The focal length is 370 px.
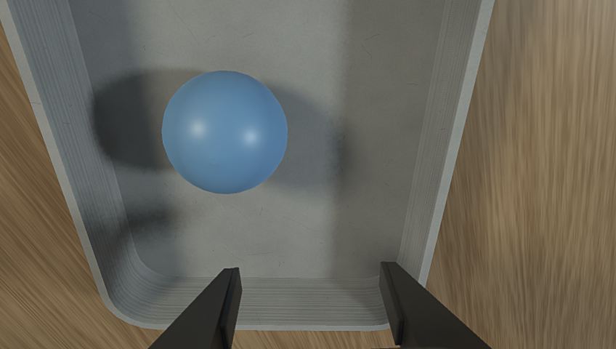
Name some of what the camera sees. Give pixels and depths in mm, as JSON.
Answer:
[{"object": "ball", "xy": [224, 131], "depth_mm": 145}, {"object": "tray", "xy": [330, 182], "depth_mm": 220}]

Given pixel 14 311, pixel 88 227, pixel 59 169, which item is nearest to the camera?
pixel 59 169

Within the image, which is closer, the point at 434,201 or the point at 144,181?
the point at 434,201

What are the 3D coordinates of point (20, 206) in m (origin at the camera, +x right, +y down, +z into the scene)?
(-0.179, 0.020, 0.230)

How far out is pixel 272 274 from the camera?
25.5 cm

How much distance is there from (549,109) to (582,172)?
5.1cm

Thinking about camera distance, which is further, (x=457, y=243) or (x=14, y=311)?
(x=14, y=311)

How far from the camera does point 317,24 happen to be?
0.176 meters

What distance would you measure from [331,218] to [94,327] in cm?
20.9

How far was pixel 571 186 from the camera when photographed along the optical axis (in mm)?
226

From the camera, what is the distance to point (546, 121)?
8.06 inches

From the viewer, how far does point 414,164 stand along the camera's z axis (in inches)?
8.42

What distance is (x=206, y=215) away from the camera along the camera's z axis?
0.757ft

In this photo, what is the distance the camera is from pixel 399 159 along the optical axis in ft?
0.696

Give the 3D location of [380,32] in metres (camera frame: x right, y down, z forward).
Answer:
(0.035, -0.069, 0.178)

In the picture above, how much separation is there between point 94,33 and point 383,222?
0.188 m

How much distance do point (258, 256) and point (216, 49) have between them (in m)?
0.134

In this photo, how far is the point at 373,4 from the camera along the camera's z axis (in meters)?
0.172
